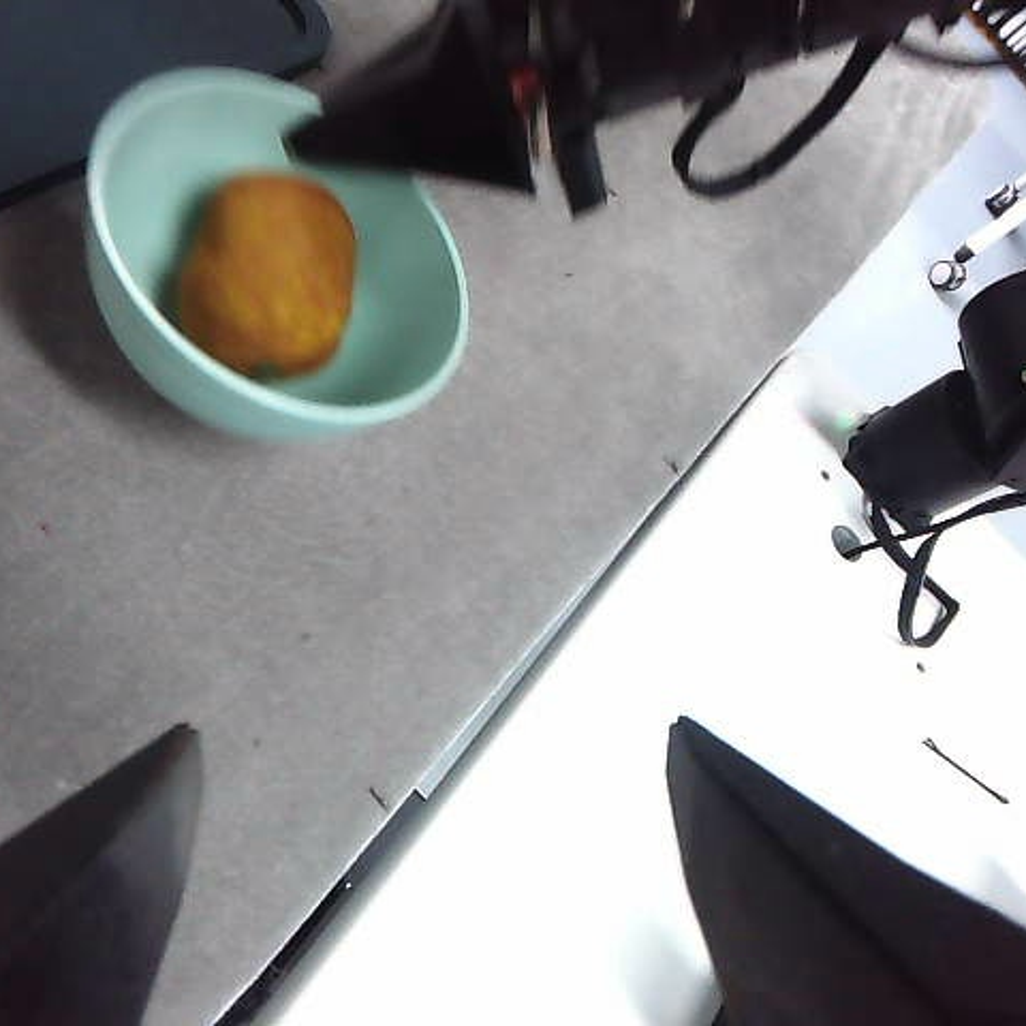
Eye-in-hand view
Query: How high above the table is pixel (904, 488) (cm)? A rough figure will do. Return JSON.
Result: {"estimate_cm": 3}
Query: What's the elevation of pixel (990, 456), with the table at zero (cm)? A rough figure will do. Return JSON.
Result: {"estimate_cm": 8}
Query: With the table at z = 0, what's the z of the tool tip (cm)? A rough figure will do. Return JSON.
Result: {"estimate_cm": 20}
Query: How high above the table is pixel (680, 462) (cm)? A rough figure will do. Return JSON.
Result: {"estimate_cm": 0}
